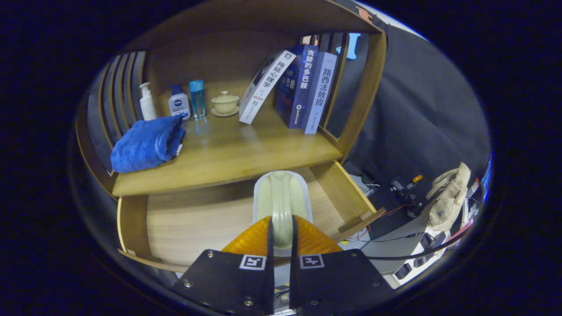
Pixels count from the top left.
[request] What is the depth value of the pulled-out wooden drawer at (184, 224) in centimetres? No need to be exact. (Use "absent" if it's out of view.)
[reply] 23 cm
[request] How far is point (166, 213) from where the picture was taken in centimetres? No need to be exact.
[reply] 23 cm
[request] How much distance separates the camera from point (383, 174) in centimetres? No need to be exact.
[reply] 94 cm
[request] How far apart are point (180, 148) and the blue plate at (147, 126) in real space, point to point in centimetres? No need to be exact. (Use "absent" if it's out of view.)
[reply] absent
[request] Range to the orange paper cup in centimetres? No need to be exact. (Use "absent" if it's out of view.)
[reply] absent
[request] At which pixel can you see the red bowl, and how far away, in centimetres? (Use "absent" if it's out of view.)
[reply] absent
